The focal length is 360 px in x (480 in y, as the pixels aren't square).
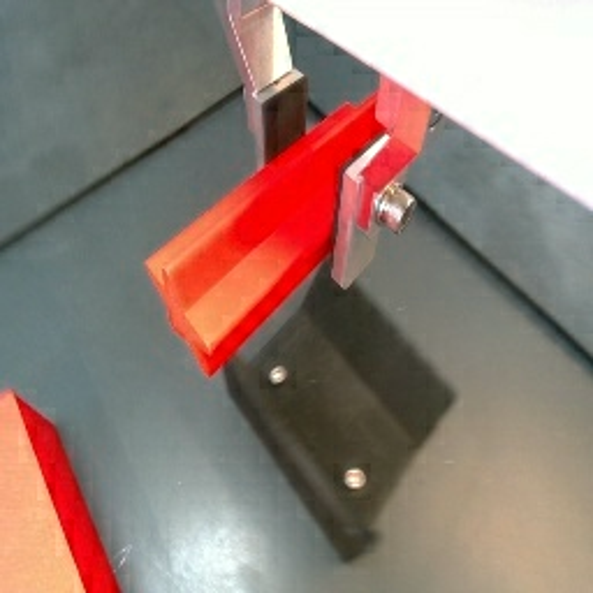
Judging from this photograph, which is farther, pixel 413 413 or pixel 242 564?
pixel 413 413

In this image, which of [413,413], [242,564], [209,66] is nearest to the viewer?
[242,564]

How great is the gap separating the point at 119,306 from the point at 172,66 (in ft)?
0.649

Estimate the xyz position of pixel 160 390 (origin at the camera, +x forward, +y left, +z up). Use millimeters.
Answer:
(272, 96, -51)

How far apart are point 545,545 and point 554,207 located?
0.638 ft

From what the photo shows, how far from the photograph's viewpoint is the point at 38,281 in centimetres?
30.7

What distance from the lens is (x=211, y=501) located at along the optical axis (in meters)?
0.242

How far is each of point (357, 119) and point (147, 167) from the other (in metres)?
0.280

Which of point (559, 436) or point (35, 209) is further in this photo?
point (35, 209)

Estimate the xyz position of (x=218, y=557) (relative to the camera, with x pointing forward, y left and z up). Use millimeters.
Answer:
(229, 45, -123)

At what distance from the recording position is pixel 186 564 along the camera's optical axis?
22.6 cm

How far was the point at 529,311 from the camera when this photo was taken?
0.311 metres

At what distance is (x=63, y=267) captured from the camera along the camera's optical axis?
1.026ft

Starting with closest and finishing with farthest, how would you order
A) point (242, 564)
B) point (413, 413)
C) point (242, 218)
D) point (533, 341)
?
point (242, 218) < point (242, 564) < point (413, 413) < point (533, 341)

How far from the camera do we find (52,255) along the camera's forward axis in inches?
12.49

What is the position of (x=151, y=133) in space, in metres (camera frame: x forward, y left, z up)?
(0.366, 0.140, 0.126)

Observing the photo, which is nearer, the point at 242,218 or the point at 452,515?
the point at 242,218

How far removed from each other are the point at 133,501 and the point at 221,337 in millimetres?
180

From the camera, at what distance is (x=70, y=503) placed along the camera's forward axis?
0.215 metres

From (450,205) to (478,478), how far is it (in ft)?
0.591

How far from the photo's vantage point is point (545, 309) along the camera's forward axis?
30.1 centimetres

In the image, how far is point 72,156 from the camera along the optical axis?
33.2 centimetres

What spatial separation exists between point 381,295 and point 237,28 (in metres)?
0.224
